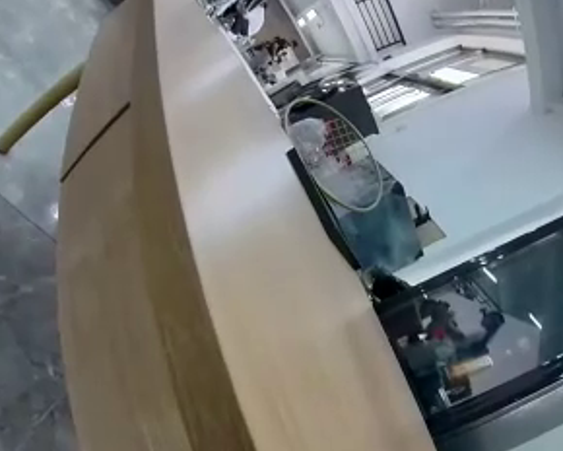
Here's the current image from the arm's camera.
* **closer one (the surface at (449, 335), the surface at (478, 135)):** surface at (449, 335)
* **the surface at (513, 269) distance to camera (centimeters):** 57
* **depth gap the surface at (430, 78) vs the surface at (383, 212) (centimeters):** 360
